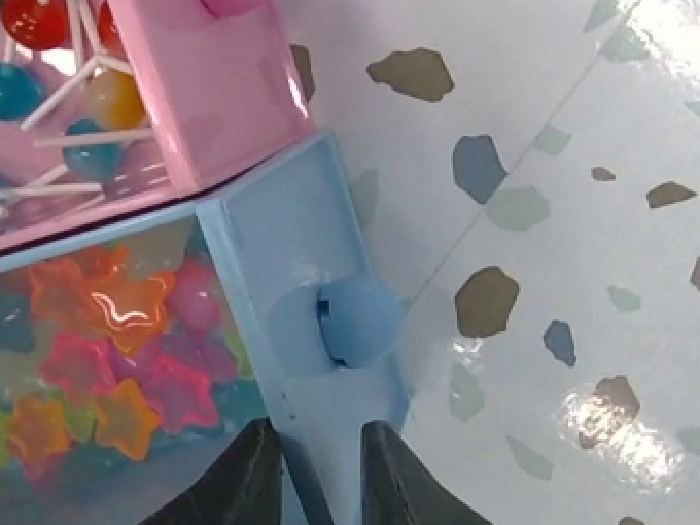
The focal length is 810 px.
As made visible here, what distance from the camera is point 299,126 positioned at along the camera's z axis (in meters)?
0.187

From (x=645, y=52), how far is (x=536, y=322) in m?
0.064

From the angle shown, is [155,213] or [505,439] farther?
[505,439]

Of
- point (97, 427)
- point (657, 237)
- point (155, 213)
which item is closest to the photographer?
point (155, 213)

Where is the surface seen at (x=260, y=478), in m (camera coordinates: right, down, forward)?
(-0.013, 0.032, 0.119)

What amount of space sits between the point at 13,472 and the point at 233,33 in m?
0.137

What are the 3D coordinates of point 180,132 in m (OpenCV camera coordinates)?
(-0.026, -0.019, 0.124)

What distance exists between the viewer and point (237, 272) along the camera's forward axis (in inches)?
4.77

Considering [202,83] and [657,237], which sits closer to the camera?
[202,83]

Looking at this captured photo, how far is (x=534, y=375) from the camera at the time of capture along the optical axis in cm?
20.0

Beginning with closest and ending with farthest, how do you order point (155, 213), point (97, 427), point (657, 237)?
point (155, 213), point (657, 237), point (97, 427)

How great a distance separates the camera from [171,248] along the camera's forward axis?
0.191 meters

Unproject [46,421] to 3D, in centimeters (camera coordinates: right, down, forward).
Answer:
(-8.2, 4.2, 21.2)

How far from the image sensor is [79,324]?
0.666ft

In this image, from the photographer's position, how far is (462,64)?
0.611ft

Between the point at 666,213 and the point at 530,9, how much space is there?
2.12 inches

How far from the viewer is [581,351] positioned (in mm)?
196

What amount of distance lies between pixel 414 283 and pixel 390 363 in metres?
0.021

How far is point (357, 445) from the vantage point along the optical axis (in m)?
0.153

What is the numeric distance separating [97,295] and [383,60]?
0.291ft

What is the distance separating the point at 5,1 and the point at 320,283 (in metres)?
0.107

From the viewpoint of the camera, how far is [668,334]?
191 mm
